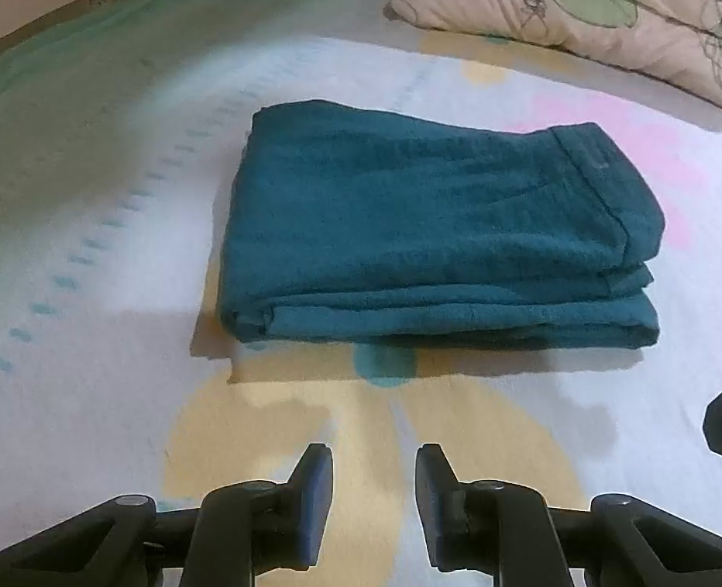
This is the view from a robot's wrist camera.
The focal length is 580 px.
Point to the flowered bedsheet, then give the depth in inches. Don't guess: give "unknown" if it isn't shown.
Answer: (56, 307), 14 inches
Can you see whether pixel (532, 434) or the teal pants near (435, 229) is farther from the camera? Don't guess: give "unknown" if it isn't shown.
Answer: the teal pants near (435, 229)
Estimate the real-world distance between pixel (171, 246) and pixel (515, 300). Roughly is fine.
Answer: 9 inches
